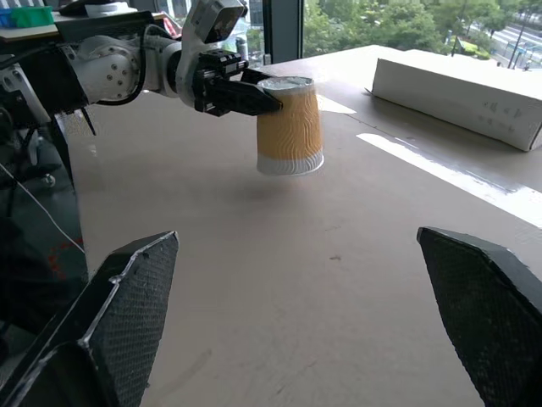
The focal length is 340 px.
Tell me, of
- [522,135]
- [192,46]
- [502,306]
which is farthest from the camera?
[522,135]

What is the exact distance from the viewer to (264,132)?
13.44 inches

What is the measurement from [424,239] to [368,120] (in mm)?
479

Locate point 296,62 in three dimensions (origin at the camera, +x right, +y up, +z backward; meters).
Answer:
(0.078, 0.369, -0.864)

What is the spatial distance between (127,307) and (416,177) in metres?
0.39

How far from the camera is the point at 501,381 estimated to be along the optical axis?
6.7 cm

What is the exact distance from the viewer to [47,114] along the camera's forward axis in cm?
33.4

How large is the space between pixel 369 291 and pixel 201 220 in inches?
6.93

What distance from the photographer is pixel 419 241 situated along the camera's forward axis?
0.327 ft

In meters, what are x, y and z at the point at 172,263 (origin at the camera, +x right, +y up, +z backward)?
(-0.027, -0.017, -0.096)

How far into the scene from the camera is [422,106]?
1.658ft

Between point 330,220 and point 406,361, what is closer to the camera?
point 406,361

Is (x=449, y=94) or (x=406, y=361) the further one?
(x=449, y=94)

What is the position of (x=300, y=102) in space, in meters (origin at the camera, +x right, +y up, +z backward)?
(0.032, 0.098, -0.321)

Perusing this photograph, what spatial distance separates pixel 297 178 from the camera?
399mm

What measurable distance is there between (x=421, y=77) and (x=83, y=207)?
0.48 metres

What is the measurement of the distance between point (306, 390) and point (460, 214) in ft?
0.78

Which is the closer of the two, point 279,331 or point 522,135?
point 279,331

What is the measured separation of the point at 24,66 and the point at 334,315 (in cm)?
35.6

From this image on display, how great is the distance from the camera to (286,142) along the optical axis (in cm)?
33.5

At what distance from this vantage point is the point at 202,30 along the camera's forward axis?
32.2 centimetres

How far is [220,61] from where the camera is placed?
330 millimetres

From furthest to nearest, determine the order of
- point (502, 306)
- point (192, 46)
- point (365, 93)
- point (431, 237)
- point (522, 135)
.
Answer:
point (365, 93) → point (522, 135) → point (192, 46) → point (431, 237) → point (502, 306)
